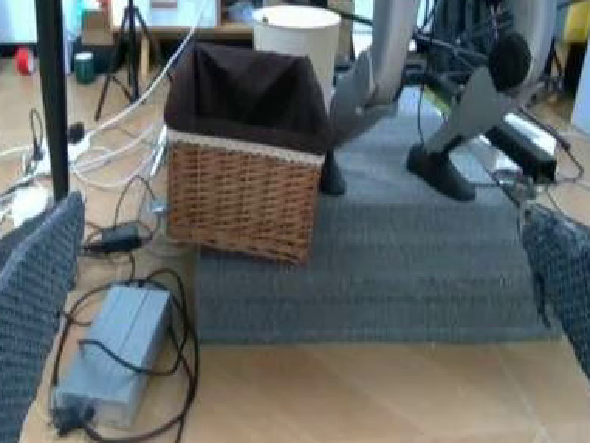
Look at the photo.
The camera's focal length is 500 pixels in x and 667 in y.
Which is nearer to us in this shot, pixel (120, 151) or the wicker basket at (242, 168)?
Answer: The wicker basket at (242, 168) sits closer.
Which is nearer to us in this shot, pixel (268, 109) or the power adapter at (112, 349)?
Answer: The power adapter at (112, 349) sits closer.
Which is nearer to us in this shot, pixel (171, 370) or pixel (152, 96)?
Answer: Pixel (171, 370) sits closer.
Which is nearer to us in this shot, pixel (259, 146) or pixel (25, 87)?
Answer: Pixel (259, 146) sits closer.
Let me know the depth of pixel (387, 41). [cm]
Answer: Roughly 99.5 centimetres from the viewpoint.
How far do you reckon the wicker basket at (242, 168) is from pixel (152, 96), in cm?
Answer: Roughly 124.3 centimetres.
